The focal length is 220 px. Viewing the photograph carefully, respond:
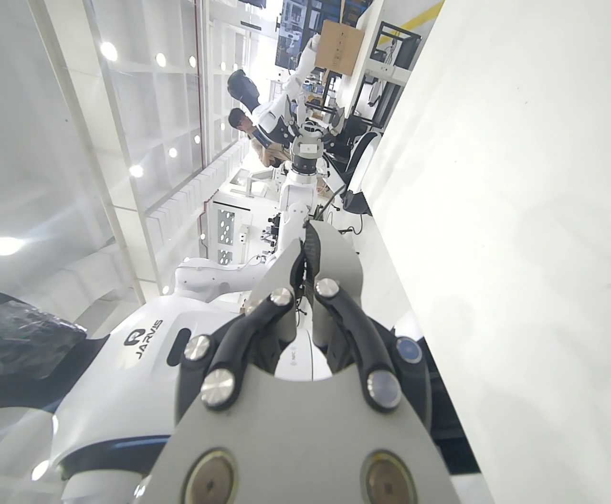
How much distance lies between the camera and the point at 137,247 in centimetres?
351.6

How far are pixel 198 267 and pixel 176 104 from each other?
4.735 m

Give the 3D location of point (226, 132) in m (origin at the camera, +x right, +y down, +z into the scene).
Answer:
(-2.259, -2.561, 5.213)

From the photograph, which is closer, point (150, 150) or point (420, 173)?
point (420, 173)

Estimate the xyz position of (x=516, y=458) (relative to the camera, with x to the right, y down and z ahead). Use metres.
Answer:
(0.153, 0.172, 0.163)

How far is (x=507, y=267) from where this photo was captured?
0.695ft

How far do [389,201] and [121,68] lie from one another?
14.304 feet

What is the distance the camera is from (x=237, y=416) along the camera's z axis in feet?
0.176

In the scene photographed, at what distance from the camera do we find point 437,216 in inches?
12.78

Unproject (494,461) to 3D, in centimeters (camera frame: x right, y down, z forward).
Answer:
(14.8, 18.9, 17.7)

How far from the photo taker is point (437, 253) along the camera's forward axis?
305mm

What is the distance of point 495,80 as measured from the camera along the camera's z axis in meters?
0.269

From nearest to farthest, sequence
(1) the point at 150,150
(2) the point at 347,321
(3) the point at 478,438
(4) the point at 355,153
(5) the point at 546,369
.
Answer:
(2) the point at 347,321
(5) the point at 546,369
(3) the point at 478,438
(4) the point at 355,153
(1) the point at 150,150

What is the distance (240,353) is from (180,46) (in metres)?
5.497

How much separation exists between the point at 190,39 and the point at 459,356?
18.869 feet

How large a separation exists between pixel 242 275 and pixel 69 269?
414.2 cm

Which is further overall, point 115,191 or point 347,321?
point 115,191

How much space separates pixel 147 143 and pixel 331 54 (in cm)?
359.9

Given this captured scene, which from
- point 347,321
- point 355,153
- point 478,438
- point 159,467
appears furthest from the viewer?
point 355,153

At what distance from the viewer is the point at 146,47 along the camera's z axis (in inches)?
125.25

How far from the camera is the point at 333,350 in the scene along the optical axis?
85 mm

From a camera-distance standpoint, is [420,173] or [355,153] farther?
[355,153]

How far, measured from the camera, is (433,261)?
1.016ft
